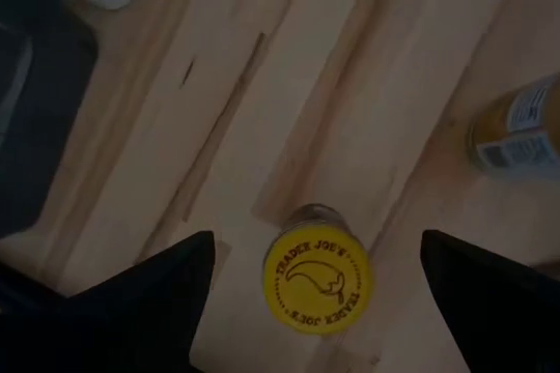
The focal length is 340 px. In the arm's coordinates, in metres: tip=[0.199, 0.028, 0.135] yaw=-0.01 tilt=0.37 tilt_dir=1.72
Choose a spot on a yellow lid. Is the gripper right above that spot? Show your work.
Yellow lid: at (316, 276)
Spot straight below the gripper: (319, 235)
Error right in the picture ≈ -0.002 m
Error up in the picture ≈ -0.017 m
Picture right, in the arm's axes = (cos(yaw), sin(yaw)) = (cos(-0.01), sin(-0.01)) = (1.000, -0.010)
Picture up, in the arm's axes = (-sin(yaw), cos(yaw)) = (0.010, 1.000)
Move = error right · picture right + error up · picture up = -0.002 · (1.000, -0.010) + (-0.017) · (0.010, 1.000) = (-0.002, -0.017) m
New position = tip + move = (0.199, 0.028) + (-0.002, -0.017) = (0.197, 0.011) m
Length of the move = √((-0.002)² + (-0.017)²) = 0.017 m
Lined up (within 0.02 m)? 0.017 < 0.02, so yes
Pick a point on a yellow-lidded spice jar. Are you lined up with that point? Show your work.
Yellow-lidded spice jar: at (544, 133)
Spot straight below the gripper: (319, 235)
Error right in the picture ≈ 0.108 m
Error up in the picture ≈ 0.047 m
Picture right, in the arm's axes = (cos(yaw), sin(yaw)) = (cos(-0.01), sin(-0.01)) = (1.000, -0.010)
Picture up, in the arm's axes = (-sin(yaw), cos(yaw)) = (0.010, 1.000)
Move = error right · picture right + error up · picture up = 0.108 · (1.000, -0.010) + 0.047 · (0.010, 1.000) = (0.108, 0.046) m
New position = tip + move = (0.199, 0.028) + (0.108, 0.046) = (0.307, 0.074) m
Length of the move = √(0.108² + 0.046²) = 0.117 m
Lined up (within 0.02 m)? 0.117 ≥ 0.02, so no
